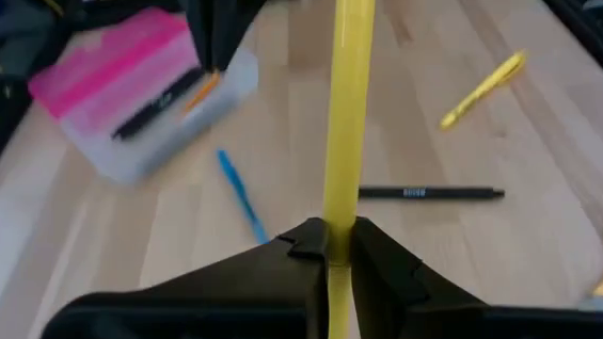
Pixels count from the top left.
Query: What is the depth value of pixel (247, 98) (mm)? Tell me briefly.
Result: Estimated at 423 mm.
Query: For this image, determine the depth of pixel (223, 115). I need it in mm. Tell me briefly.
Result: 411 mm.
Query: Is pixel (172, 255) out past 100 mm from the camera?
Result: yep
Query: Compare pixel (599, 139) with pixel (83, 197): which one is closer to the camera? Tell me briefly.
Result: The closer one is pixel (599, 139).
